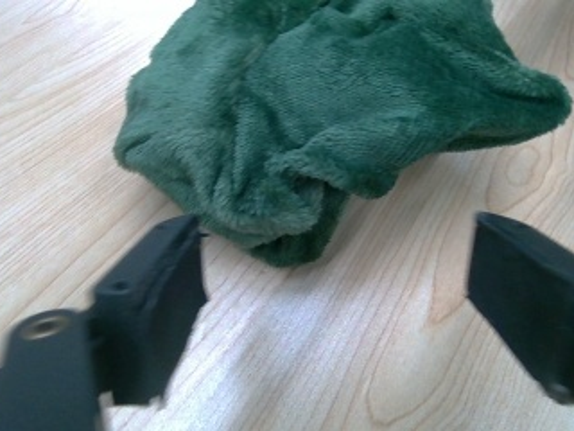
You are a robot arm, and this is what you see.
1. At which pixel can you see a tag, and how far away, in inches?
I don't see the tag anywhere in the frame.
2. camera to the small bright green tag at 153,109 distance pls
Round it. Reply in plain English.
I can't see the small bright green tag here.
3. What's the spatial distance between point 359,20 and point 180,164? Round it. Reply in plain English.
Around 3 inches.
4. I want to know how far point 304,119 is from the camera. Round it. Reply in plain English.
Looks like 5 inches.
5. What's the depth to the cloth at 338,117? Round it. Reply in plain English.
The depth is 5 inches.
